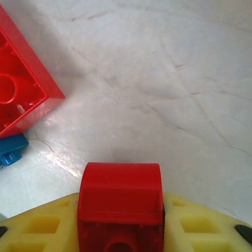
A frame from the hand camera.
**Question:** Where along the depth axis is the red brick seen at (120, 194), counting from the camera?
**Answer:** Approx. 3.0 in.

**Question:** How far is the surface at (0, 48) from me, looking through this camera?
**Answer:** Approx. 3.5 in.

**Question:** At what distance from the camera does the surface at (185, 89) appear?
**Answer:** Approx. 3.9 in.

**Question:** From the camera's point of view, is the surface at (136, 175) or the surface at (96, 160) farther away?
**Answer:** The surface at (96, 160).

**Question:** Calculate the distance from the surface at (96, 160) to the red brick seen at (120, 194).
**Answer:** Approx. 1.4 in.

**Question:** How far is the surface at (185, 89) to the surface at (225, 80)?
**Answer:** Approx. 0.7 in.

**Question:** Depth reading at the surface at (225, 80)?
**Answer:** Approx. 3.8 in.

**Question:** Camera-to-surface at (106, 68) range?
**Answer:** Approx. 4.0 in.

